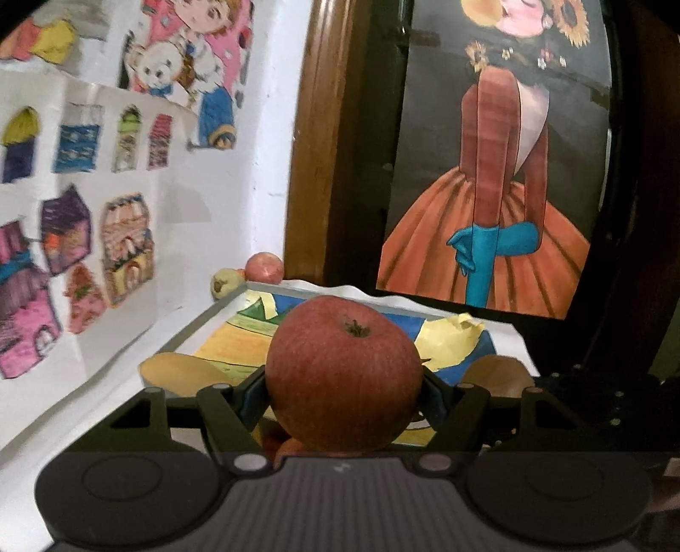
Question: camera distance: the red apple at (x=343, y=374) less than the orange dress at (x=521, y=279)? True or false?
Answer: true

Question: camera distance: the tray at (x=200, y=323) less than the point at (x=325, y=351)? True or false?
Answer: false

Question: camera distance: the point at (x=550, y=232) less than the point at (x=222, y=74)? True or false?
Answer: false

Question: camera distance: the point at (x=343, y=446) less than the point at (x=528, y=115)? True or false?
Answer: true

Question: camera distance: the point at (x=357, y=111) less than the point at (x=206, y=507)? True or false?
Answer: false

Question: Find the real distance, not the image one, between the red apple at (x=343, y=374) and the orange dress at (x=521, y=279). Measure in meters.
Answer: 0.804

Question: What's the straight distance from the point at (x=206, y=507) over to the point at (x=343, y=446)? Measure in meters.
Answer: 0.076

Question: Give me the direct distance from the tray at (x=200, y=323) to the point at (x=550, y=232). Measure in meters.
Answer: 0.819

